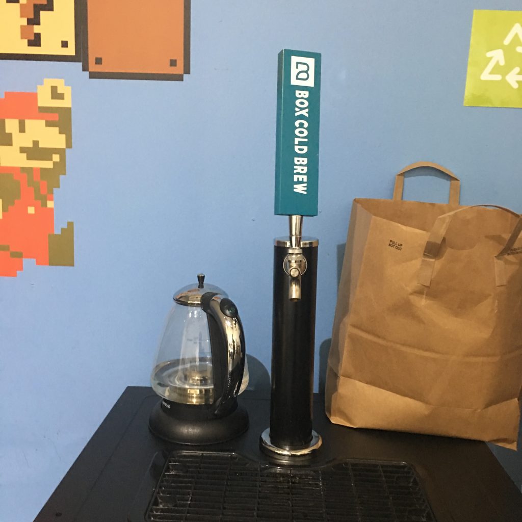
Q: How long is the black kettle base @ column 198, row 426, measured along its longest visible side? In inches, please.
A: 6.1
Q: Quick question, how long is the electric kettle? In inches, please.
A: 10.4
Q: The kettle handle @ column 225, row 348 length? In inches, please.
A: 6.8
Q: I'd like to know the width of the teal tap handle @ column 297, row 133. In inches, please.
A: 2.3
